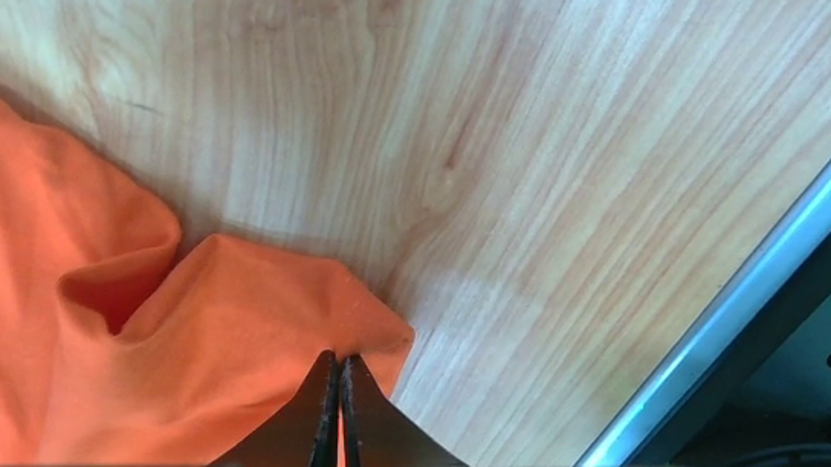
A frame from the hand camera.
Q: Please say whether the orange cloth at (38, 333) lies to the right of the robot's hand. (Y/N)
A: N.
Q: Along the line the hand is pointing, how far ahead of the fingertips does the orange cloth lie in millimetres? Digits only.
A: 11
